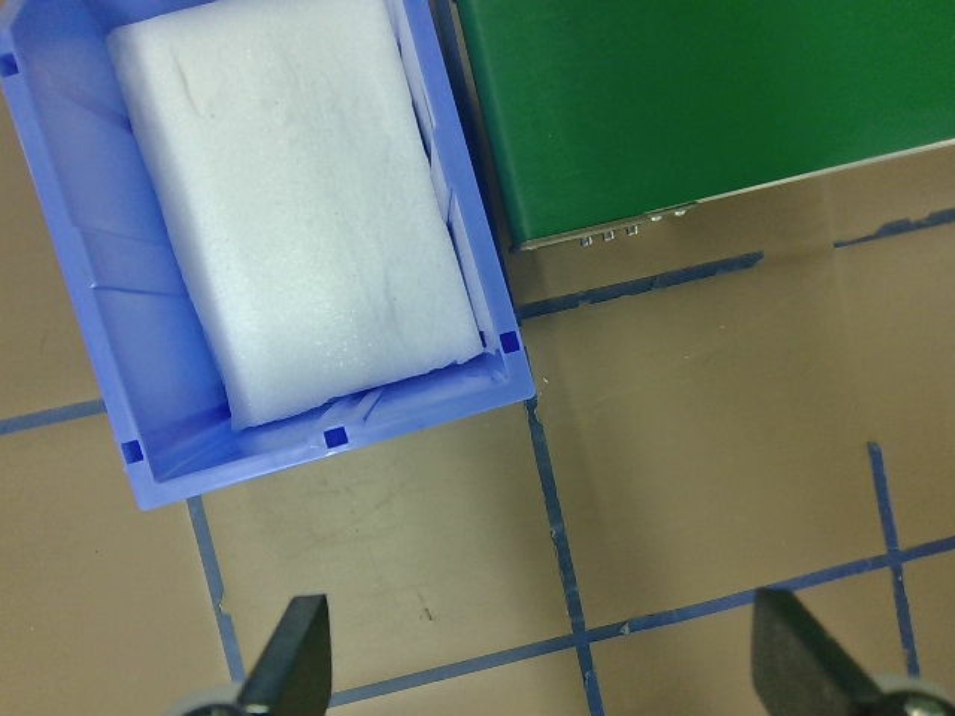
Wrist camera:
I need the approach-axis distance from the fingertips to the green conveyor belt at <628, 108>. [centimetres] About 26.0 cm.
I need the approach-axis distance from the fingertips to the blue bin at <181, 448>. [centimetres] About 20.5 cm.
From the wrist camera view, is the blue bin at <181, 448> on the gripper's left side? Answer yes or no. yes
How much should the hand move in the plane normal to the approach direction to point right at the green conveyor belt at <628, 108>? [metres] Go 0.073 m to the right and 0.178 m up.
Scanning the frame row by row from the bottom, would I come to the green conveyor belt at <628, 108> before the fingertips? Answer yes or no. No.
